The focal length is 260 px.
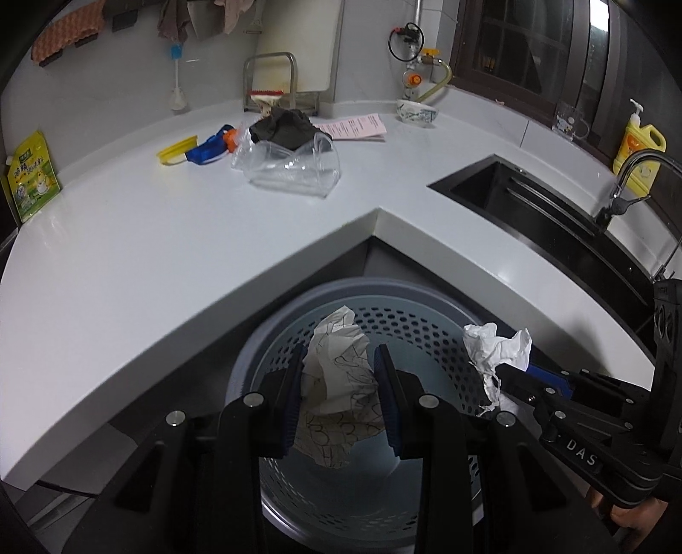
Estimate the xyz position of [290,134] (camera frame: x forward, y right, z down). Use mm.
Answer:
(293, -65, -195)

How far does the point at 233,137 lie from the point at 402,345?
1.238 ft

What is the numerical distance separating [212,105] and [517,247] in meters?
0.737

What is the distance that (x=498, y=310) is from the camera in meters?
0.213

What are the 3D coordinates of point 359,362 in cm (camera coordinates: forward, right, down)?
(11.5, 0.8, 3.4)

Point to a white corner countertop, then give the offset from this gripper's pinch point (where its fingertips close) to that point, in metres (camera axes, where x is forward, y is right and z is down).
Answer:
(149,238), offset (0.061, -0.178, -0.079)

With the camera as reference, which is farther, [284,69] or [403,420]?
[284,69]

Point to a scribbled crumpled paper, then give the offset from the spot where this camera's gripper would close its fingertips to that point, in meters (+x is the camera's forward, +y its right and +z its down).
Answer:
[336,383], offset (-0.022, -0.002, 0.008)

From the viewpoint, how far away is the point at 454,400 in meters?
0.287

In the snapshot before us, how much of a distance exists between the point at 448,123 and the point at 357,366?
79.0 centimetres

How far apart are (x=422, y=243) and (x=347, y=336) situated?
0.154 m

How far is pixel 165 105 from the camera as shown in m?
0.406

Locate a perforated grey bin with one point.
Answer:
(426, 336)

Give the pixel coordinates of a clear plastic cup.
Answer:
(294, 166)

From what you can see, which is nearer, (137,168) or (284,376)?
(284,376)

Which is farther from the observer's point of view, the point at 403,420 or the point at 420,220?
the point at 420,220

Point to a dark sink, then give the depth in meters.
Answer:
(524, 212), 0.516 meters

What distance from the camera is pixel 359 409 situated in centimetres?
10.5

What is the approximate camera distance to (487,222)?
26.4cm

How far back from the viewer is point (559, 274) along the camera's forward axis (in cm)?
21.7

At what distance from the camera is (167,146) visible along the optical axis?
0.382 m

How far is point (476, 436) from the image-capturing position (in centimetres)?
6.3
